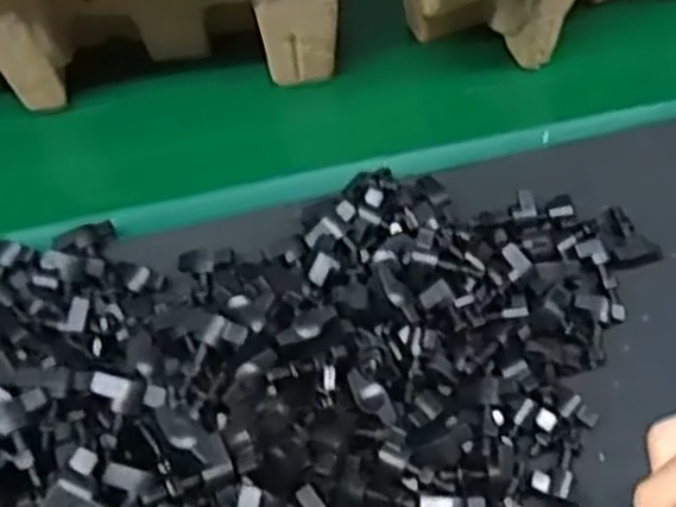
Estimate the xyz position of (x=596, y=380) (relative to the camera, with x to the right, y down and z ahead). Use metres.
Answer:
(0.115, 0.056, 0.394)

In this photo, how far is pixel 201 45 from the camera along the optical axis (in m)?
0.49

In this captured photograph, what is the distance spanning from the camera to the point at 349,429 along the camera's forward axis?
1.200 feet

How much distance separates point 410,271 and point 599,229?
0.331 feet

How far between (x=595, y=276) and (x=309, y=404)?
0.472ft

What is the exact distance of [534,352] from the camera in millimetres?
393

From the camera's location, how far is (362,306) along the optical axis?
37.8 centimetres

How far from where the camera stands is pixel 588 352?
0.39 metres

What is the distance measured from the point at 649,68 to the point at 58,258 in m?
0.35

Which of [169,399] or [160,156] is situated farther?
[160,156]

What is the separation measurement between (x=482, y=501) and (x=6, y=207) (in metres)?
0.31

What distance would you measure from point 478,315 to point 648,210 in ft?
0.37

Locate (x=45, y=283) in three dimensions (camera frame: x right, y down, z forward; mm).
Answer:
(-125, 11, 418)

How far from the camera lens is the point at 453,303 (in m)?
0.39

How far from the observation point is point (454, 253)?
39.4cm

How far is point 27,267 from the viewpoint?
42.3 cm

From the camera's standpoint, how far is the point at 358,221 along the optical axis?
40.9 cm

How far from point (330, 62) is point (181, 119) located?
88mm

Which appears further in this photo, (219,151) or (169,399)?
(219,151)

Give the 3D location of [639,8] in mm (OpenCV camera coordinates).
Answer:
(182, -147, 514)
